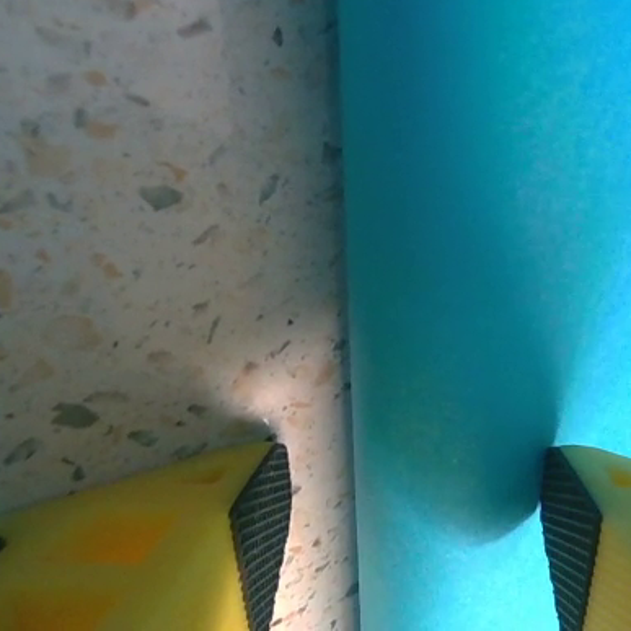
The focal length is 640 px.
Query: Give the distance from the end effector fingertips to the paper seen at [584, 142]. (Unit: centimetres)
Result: about 5.3 centimetres
